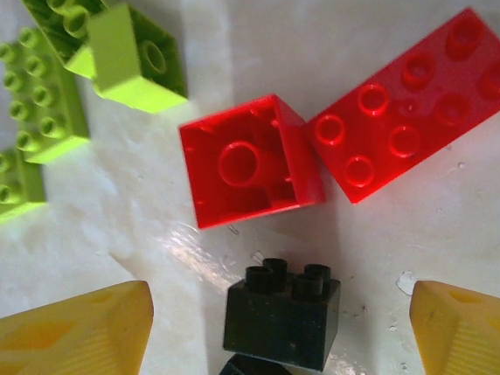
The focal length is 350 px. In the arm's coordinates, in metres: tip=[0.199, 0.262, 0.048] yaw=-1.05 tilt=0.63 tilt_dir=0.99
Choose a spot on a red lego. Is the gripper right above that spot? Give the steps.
Red lego: pixel (459, 75)
Where the gripper would land: (290, 291)
Error right in the picture ≈ 0.049 m
Error up in the picture ≈ 0.062 m
Picture right, in the arm's axes = (cos(yaw), sin(yaw)) = (cos(-1.05), sin(-1.05)) = (0.498, -0.867)
Picture up, in the arm's axes = (-sin(yaw), cos(yaw)) = (0.867, 0.498)
Move = error right × picture right + error up × picture up = 0.049 × (0.498, -0.867) + 0.062 × (0.867, 0.498) = (0.078, -0.012) m
Target = tip + move = (0.199, 0.262) + (0.078, -0.012) = (0.277, 0.250) m
Distance to move = √(0.078² + (-0.012)²) = 0.079 m
Lined up (within 0.02 m)? 0.079 ≥ 0.02, so no
